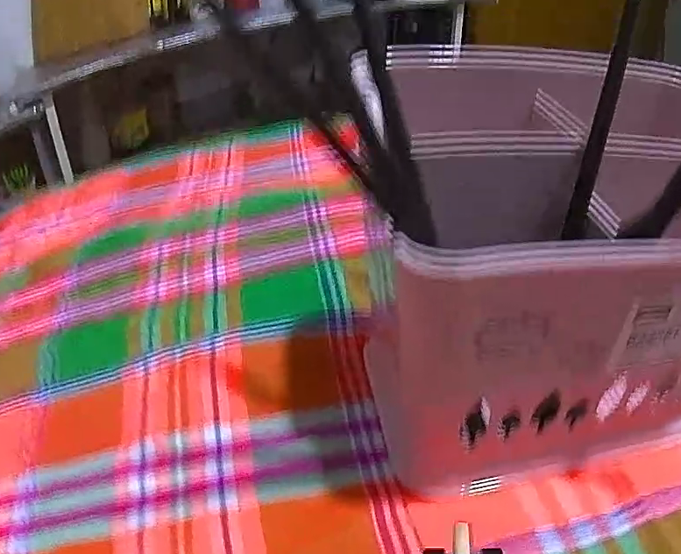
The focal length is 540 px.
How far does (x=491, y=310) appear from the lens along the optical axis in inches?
5.67

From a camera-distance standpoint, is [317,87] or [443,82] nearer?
[443,82]

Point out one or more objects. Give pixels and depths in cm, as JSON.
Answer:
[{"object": "pink utensil holder", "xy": [552, 330], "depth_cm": 15.3}]

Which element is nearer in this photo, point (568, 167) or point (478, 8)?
point (568, 167)

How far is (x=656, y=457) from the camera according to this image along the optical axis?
0.19m

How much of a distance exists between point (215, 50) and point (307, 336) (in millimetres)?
1398

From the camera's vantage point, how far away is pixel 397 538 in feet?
0.59

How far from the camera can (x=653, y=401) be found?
18.7 centimetres

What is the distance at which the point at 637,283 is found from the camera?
0.14 meters

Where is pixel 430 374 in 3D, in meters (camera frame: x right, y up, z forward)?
(0.028, -0.030, 0.161)

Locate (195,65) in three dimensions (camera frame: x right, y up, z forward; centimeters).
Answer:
(-43.1, 61.6, 142.0)

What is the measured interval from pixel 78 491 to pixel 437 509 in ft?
0.52

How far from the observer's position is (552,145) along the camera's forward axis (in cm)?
16.6

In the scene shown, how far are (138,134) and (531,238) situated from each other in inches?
57.06

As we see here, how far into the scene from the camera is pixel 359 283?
29.0 cm

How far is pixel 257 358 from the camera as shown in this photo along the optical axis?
0.26m

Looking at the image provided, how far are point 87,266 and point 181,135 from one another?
49.13 inches

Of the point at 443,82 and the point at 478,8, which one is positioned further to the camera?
the point at 478,8
